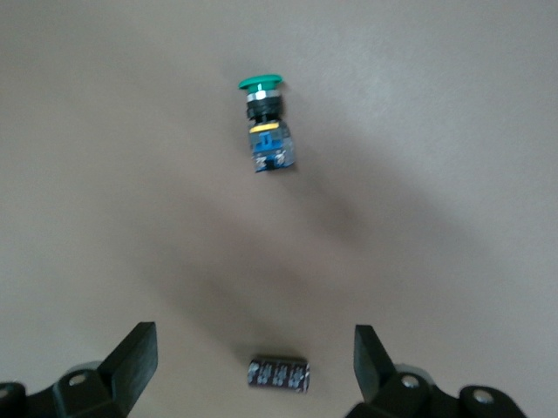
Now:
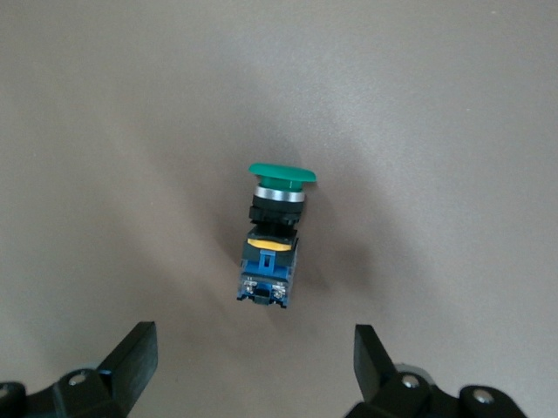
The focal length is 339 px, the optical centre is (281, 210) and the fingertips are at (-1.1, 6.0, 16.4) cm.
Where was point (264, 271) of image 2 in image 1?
[266, 147]
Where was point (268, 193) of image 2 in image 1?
[253, 96]
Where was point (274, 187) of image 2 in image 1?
[256, 91]
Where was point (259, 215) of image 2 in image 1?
[253, 112]
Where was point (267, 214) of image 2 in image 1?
[257, 110]
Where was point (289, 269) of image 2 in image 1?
[281, 140]
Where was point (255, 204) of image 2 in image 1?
[248, 107]
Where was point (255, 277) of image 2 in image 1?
[262, 152]
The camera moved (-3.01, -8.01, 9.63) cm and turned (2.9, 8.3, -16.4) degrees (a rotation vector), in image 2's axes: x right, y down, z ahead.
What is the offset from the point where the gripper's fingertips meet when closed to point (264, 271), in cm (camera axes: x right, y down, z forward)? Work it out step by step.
Match in image 1: (266, 147)
Lens distortion: small
Without the rotation = (266, 147) rotated by (-2.9, -8.3, 16.4) degrees = (233, 155)
Parallax in y = 155 − 271 = -116 px
Pixels from centre = 155 − 210 = -55 px
Depth = (focal length × move down − pixels from centre × move ahead) ÷ parallax = (339 × (-8.01) − (-55) × 9.63) ÷ (-116) = (-2715.39 − (-529.65)) ÷ (-116) = -2185.74 ÷ (-116) = 18.8 cm
Right of the camera = (x − centre x) × depth ÷ focal length = (264 − 281) × 18.8 ÷ 339 = -0.9 cm
Down from the camera = (y − centre y) × depth ÷ focal length = (271 − 210) × 18.8 ÷ 339 = 3.4 cm
Offset = (right, down, depth) − fingertips = (-0.9, 3.4, 18.8) − (-1.1, 6.0, 16.4) = (0.2, -2.6, 2.4) cm
Would the fingertips close on that exact spot? no
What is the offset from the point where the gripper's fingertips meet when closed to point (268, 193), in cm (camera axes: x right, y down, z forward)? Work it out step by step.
Match in image 1: (253, 96)
Lens distortion: small
Without the rotation = (253, 96) rotated by (-2.9, -8.3, 16.4) degrees = (235, 103)
Parallax in y = 103 − 193 = -90 px
Pixels from centre = 103 − 210 = -107 px
Depth = (focal length × move down − pixels from centre × move ahead) ÷ parallax = (339 × (-8.01) − (-107) × 9.63) ÷ (-90) = (-2715.39 − (-1030.41)) ÷ (-90) = -1684.98 ÷ (-90) = 18.7 cm
Right of the camera = (x − centre x) × depth ÷ focal length = (268 − 281) × 18.7 ÷ 339 = -0.7 cm
Down from the camera = (y − centre y) × depth ÷ focal length = (193 − 210) × 18.7 ÷ 339 = -0.9 cm
Offset = (right, down, depth) − fingertips = (-0.7, -0.9, 18.7) − (-1.1, 6.0, 16.4) = (0.4, -6.9, 2.3) cm
Would the fingertips close on that exact spot? no
